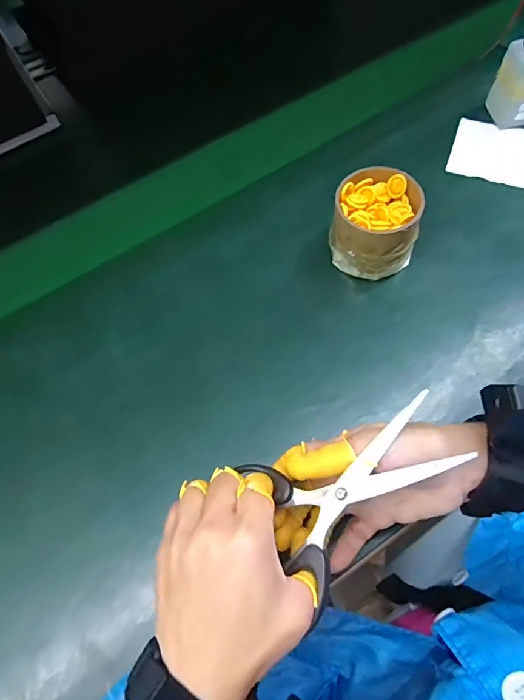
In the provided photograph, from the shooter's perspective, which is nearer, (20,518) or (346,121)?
(20,518)

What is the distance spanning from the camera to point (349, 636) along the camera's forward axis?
41.4cm

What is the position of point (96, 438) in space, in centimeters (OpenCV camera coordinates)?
(-15.0, 7.9, 39.4)

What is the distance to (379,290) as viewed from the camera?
0.43m

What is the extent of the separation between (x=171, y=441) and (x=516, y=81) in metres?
0.53

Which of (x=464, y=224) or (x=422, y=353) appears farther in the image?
(x=464, y=224)

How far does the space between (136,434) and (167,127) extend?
2.023ft

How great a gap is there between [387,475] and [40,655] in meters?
0.29

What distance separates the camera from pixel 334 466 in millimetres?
264

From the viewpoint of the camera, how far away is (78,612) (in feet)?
1.12

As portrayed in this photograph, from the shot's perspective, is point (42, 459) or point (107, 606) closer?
point (107, 606)

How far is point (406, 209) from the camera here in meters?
0.39

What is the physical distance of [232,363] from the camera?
1.356 ft

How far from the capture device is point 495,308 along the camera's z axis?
40.7 centimetres

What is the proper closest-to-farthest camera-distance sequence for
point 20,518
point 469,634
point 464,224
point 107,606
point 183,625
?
point 183,625
point 469,634
point 107,606
point 20,518
point 464,224

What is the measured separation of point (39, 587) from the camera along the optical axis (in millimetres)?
351

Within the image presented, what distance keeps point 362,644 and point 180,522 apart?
257 mm

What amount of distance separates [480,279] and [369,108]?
0.35 metres

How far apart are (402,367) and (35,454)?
0.34 metres

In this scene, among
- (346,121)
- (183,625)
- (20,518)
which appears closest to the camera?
(183,625)

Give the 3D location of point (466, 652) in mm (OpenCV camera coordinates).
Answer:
(120, 177, 252)

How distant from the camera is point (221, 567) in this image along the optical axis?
0.24 m

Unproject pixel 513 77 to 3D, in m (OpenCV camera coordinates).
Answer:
(0.278, -0.301, 0.446)
